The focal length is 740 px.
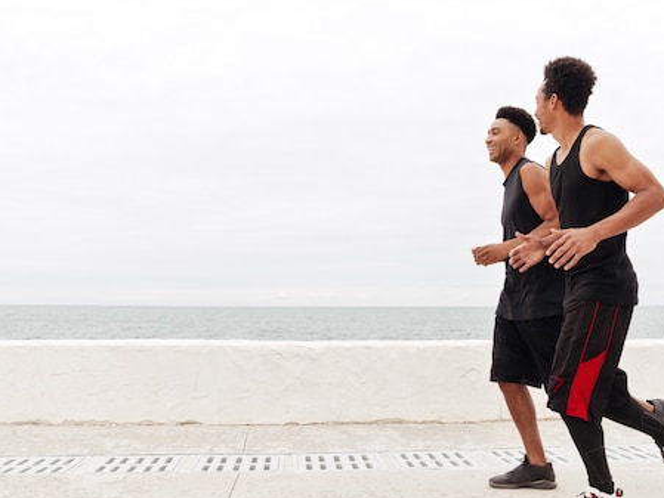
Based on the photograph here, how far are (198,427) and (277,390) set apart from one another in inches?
21.1

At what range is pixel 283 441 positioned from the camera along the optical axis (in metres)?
4.43

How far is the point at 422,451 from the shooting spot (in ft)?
13.6

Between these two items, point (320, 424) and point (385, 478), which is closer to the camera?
point (385, 478)

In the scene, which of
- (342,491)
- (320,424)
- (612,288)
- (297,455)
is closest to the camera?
(612,288)

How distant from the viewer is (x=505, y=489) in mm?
3305

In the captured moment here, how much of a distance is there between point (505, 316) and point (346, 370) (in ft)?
5.75

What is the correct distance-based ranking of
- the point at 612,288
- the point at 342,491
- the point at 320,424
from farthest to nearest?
the point at 320,424, the point at 342,491, the point at 612,288

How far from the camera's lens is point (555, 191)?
2.87 metres

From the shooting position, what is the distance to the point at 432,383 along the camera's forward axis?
4.91 meters

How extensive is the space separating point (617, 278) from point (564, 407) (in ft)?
1.69

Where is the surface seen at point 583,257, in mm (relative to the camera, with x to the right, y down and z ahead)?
(944, 34, 2746)

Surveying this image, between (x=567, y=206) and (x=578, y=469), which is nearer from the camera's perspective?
(x=567, y=206)

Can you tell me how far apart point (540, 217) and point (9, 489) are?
104 inches

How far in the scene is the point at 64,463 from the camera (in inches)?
154

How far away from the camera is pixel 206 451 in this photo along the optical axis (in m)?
4.14

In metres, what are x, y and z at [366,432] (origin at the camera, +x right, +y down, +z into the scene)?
(0.21, 1.14, 4.65)

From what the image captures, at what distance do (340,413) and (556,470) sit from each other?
1606mm

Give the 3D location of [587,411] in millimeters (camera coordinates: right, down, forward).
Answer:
(941, 598, 2698)

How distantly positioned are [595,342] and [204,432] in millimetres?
2755

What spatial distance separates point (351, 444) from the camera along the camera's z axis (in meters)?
4.33

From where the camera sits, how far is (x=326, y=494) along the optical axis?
3237mm

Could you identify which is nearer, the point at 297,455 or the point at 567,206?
the point at 567,206
